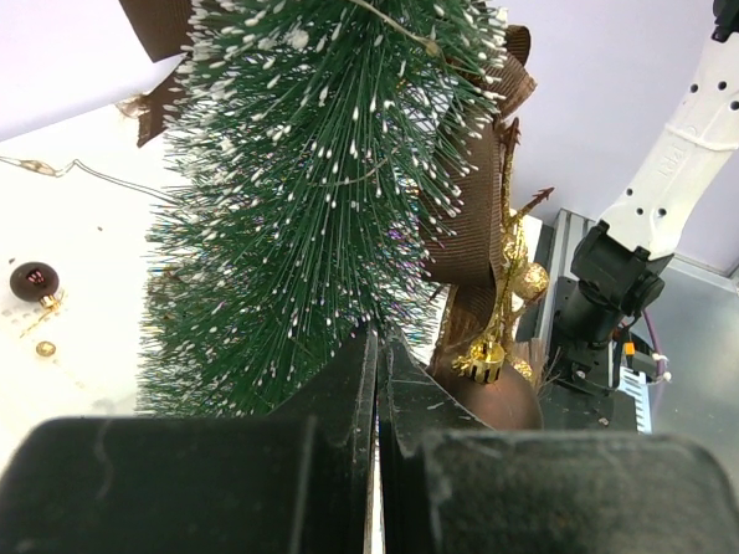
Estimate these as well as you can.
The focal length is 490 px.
(1) Next: depth of the spot at (x=267, y=109) minus depth of the spot at (x=403, y=430). No need to be exact.
Solution: 6 cm.
(2) Is the distance from the camera to the spot at (x=213, y=13) greater than the distance to the spot at (x=51, y=385)?
Solution: No.
(3) For the log: distance between the spot at (x=267, y=109) and the spot at (x=235, y=244)? No need to be exact.
Solution: 4 cm.
